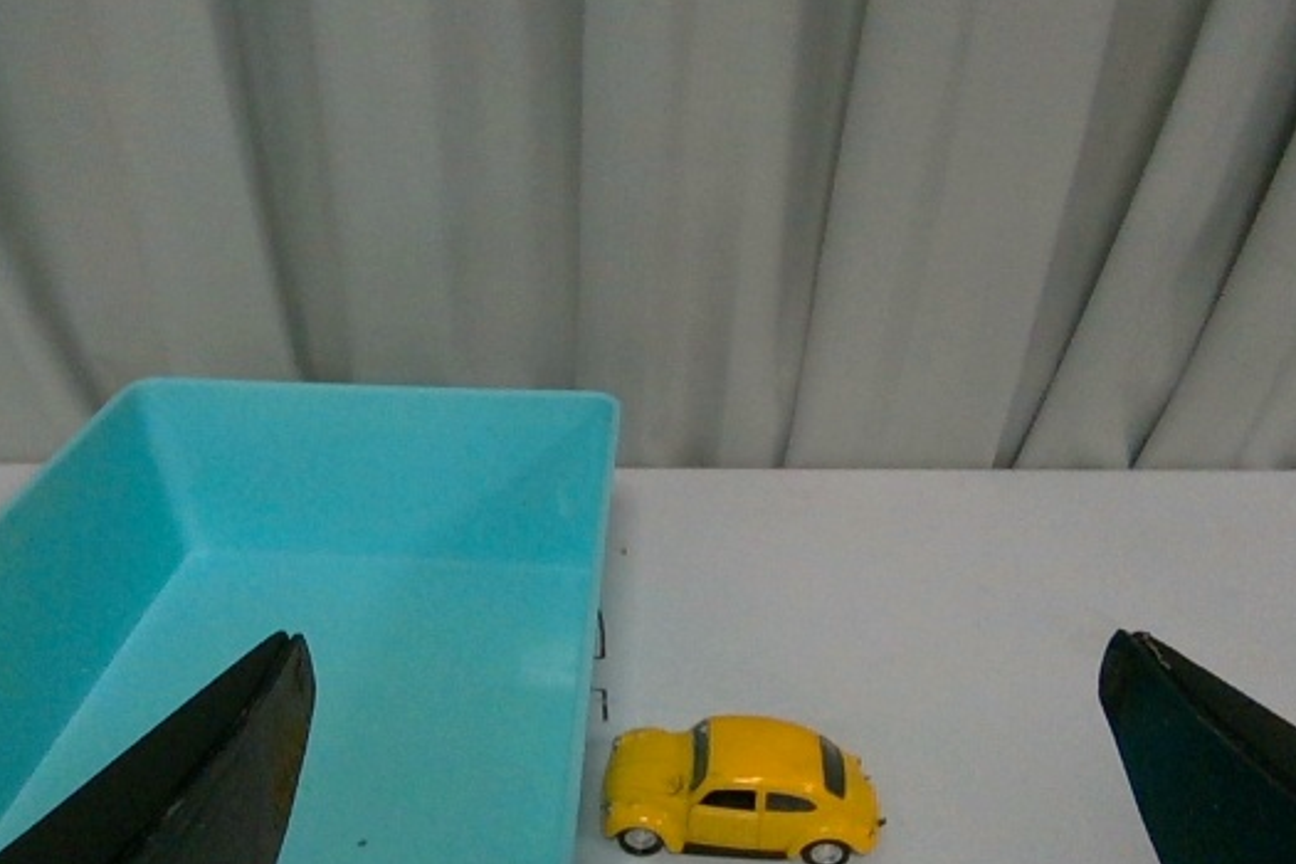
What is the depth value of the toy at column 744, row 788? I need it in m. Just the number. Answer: 0.360
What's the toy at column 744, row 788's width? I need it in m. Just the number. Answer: 0.051
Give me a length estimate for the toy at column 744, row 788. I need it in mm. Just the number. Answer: 104
